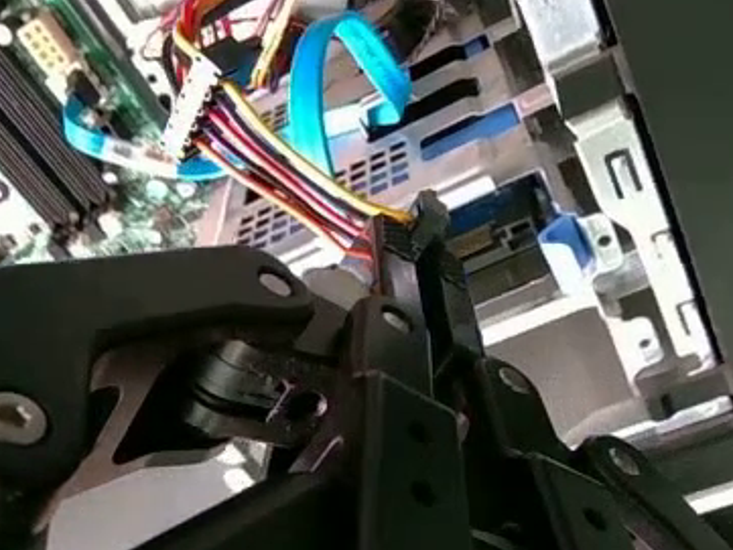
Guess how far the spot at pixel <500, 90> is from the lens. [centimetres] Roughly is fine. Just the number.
24

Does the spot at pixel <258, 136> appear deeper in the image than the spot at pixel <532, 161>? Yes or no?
no

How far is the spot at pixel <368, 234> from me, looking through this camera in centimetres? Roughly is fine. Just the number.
16

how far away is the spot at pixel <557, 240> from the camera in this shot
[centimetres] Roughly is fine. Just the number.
19

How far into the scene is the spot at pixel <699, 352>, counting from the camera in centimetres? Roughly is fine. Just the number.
20

